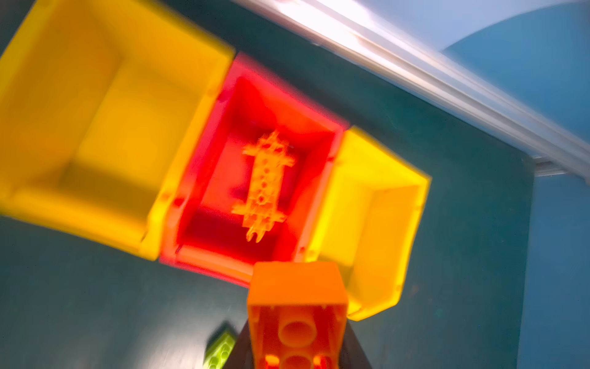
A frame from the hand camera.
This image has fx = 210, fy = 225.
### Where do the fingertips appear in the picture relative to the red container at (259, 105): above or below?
Below.

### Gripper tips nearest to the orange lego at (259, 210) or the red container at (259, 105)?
The orange lego.

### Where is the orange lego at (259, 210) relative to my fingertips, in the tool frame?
Left 0.034 m, down 0.028 m and forward 0.140 m.

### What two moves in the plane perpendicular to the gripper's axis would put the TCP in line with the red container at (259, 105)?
Left 0.032 m and up 0.071 m.

